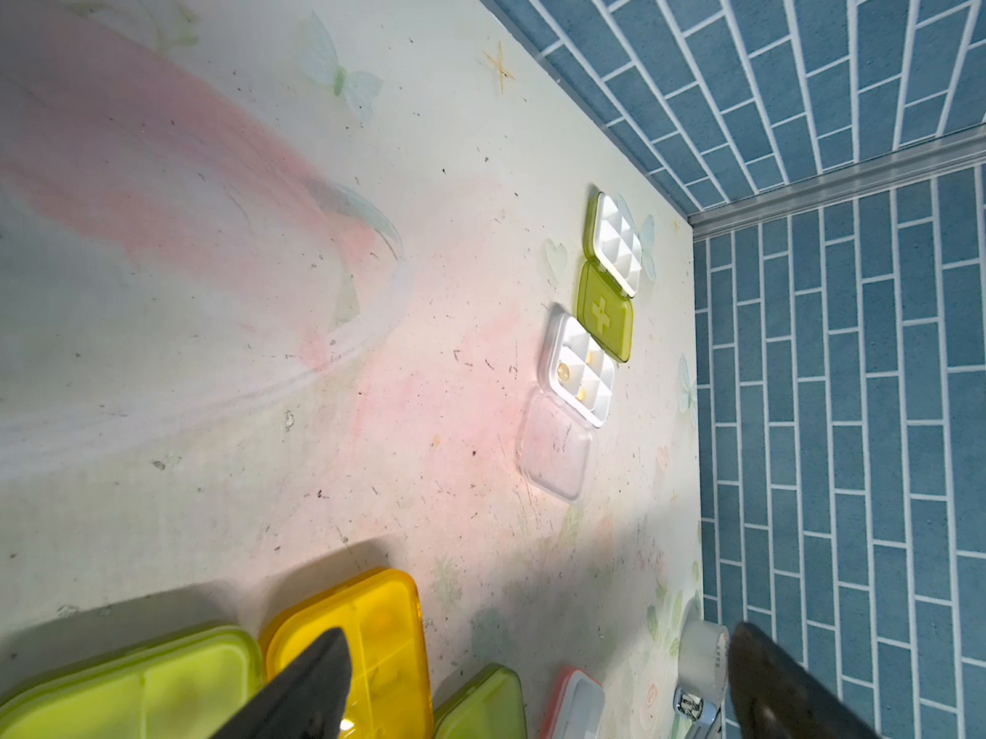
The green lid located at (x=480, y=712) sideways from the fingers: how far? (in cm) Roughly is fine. left by 4 cm
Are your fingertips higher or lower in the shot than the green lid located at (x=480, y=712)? higher
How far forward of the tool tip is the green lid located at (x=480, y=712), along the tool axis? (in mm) approx. 83 mm
